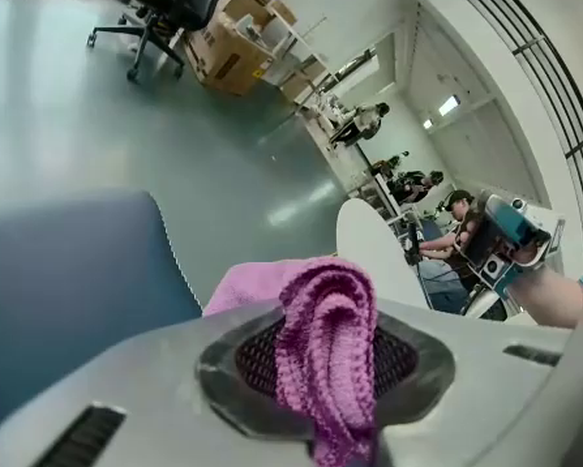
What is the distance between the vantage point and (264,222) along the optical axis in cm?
123.2

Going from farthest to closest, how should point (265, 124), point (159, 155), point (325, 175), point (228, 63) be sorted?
point (325, 175)
point (265, 124)
point (228, 63)
point (159, 155)

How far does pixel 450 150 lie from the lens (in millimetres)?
3797

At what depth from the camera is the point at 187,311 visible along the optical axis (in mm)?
320

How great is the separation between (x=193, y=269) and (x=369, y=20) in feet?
12.18

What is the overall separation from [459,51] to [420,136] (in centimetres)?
267.0

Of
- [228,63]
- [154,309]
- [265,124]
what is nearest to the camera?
[154,309]

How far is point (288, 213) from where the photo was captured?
1.49 metres

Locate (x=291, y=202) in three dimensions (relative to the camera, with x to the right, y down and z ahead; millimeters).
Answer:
(-2, -244, 1567)

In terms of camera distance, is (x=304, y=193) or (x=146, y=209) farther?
(x=304, y=193)

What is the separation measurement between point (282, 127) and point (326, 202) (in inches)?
40.10

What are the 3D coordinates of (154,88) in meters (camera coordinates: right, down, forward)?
(-0.858, -0.819, 0.876)

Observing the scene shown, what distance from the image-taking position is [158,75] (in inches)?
35.86

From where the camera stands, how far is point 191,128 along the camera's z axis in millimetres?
1023

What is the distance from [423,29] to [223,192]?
14.017ft

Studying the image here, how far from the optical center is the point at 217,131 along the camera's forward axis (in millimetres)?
1192

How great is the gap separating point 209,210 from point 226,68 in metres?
1.14

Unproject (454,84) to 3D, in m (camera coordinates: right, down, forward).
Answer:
(2.911, -2.596, 2.180)

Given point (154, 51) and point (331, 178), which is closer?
point (154, 51)

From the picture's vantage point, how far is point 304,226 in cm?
157.3

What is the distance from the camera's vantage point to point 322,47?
2091 mm

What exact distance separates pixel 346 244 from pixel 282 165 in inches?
60.22

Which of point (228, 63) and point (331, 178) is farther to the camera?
point (331, 178)
